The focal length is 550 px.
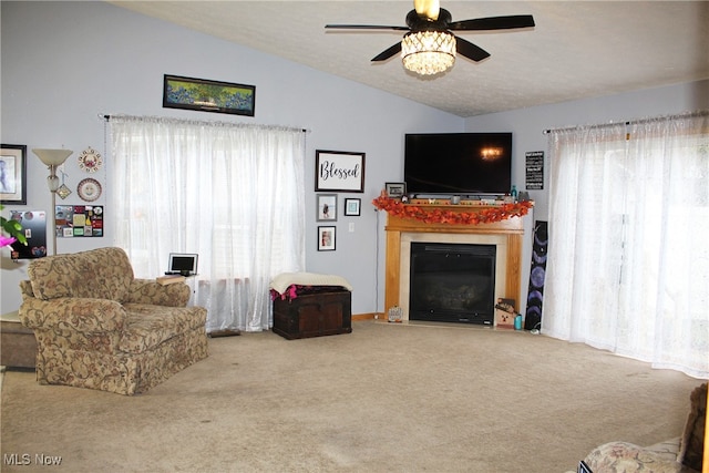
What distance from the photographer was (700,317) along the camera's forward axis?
4.87 metres

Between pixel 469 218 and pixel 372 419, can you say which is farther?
pixel 469 218

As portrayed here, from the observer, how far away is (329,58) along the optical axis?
598cm

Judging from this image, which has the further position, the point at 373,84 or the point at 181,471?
the point at 373,84

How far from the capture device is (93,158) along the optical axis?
562 cm

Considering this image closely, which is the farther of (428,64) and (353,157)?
(353,157)

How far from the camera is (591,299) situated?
5.85 meters

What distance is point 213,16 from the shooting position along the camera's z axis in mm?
5344

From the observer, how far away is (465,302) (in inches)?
271

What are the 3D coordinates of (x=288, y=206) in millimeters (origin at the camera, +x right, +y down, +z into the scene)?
(-773, -351, 6465)

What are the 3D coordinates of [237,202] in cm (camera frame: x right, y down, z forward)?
(-132, -39, 622)

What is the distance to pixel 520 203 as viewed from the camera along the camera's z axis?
6.41 metres

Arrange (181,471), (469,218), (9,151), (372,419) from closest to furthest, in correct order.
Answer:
(181,471), (372,419), (9,151), (469,218)

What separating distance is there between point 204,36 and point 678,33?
4.52m

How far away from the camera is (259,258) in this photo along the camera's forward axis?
633 centimetres

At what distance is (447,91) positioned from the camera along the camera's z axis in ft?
20.8

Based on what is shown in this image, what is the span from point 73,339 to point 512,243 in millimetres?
4800

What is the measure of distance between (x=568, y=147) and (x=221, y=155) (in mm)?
3842

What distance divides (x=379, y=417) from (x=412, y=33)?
2.48m

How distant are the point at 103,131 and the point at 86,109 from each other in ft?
0.85

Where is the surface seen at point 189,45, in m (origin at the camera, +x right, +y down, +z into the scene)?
(-1.78, -2.06, 5.95)

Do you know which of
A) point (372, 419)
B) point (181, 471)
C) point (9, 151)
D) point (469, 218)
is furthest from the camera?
point (469, 218)

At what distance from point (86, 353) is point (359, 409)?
6.86ft
